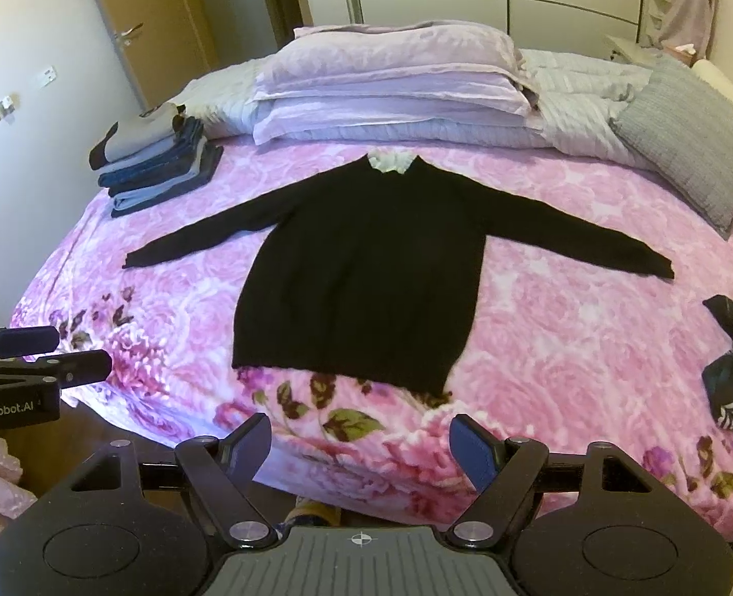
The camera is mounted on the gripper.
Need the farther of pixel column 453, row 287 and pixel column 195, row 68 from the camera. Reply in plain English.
From the camera's viewpoint, the farther of pixel column 453, row 287 and pixel column 195, row 68 is pixel column 195, row 68.

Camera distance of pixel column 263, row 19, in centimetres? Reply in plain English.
Along the camera's viewing axis, pixel column 263, row 19 is 293.1 centimetres out.

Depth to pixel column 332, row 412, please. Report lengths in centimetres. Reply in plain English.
Pixel column 332, row 412 lies at roughly 50.8 centimetres from the camera.

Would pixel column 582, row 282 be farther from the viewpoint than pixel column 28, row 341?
Yes.

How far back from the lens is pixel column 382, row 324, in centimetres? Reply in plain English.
The estimated depth of pixel column 382, row 324 from the camera is 58.9 centimetres.

